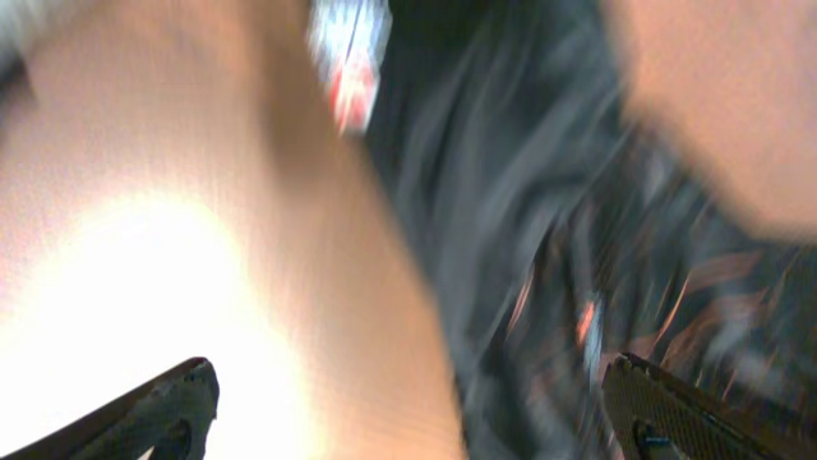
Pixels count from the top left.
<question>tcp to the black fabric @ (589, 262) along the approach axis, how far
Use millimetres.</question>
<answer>Roughly 179mm</answer>
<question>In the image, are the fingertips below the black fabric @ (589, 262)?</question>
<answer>Yes</answer>
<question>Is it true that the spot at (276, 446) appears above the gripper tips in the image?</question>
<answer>No</answer>
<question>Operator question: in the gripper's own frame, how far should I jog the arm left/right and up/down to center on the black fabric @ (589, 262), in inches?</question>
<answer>4.9in right; 2.9in down</answer>
